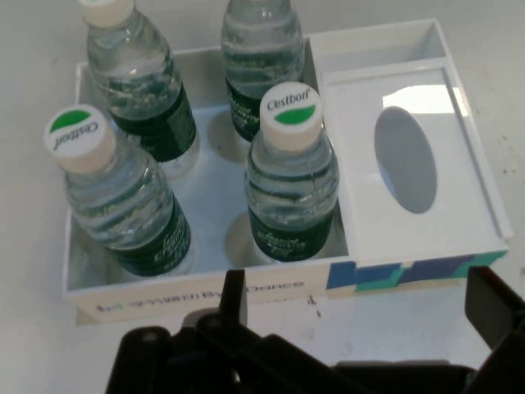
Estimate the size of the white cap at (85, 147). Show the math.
Actual span ≈ 3.4 cm
Endpoints: (61, 111), (99, 168)
Apparent span = sqrt((99 - 61)^2 + (168 - 111)^2) = 69 px
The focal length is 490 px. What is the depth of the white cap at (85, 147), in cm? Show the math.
Distance = focal length * actual span / apparent span = 490 * 3.4 / 69 = 24.1 cm
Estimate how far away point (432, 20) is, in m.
0.41
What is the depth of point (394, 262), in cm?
32.9
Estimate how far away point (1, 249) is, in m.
0.44
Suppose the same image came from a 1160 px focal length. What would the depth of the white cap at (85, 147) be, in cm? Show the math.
Distance = focal length * actual span / apparent span = 1160 * 3.4 / 69 = 57.2 cm
